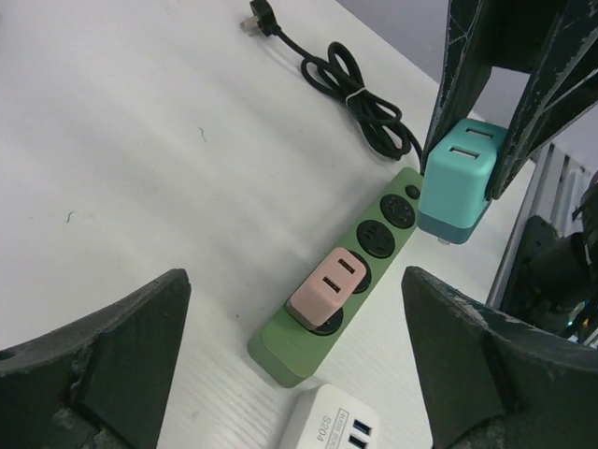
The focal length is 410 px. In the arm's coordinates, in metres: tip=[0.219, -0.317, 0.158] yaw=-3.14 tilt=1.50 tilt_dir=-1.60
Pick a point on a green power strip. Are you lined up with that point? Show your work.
Green power strip: pixel (287, 348)
Going straight down, the gripper lands at: (217, 377)
Gap right in the picture: about 0.039 m
Gap up in the picture: about 0.015 m
Picture right, in the arm's axes = (cos(yaw), sin(yaw)) = (cos(-3.14), sin(-3.14)) = (-1.000, -0.002)
Picture up, in the arm's axes = (-sin(yaw), cos(yaw)) = (0.002, -1.000)
Move = gap right * picture right + gap up * picture up = 0.039 * (-1.000, -0.002) + 0.015 * (0.002, -1.000) = (-0.039, -0.015) m
Goal = tip + move = (0.219, -0.317) + (-0.039, -0.015) = (0.180, -0.332) m
Length of the move = sqrt((-0.039)^2 + (-0.015)^2) = 0.042 m
Lined up (within 0.02 m)? 0.042 >= 0.02, so no
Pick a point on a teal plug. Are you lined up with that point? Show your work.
Teal plug: pixel (461, 161)
Going straight down, the gripper lands at: (217, 377)
Gap right in the picture: about 0.062 m
Gap up in the picture: about 0.048 m
Picture right, in the arm's axes = (cos(yaw), sin(yaw)) = (cos(-3.14), sin(-3.14)) = (-1.000, -0.002)
Picture up, in the arm's axes = (-sin(yaw), cos(yaw)) = (0.002, -1.000)
Move = gap right * picture right + gap up * picture up = 0.062 * (-1.000, -0.002) + 0.048 * (0.002, -1.000) = (-0.062, -0.048) m
Goal = tip + move = (0.219, -0.317) + (-0.062, -0.048) = (0.157, -0.365) m
Length of the move = sqrt((-0.062)^2 + (-0.048)^2) = 0.078 m
Lined up (within 0.02 m)? 0.078 >= 0.02, so no
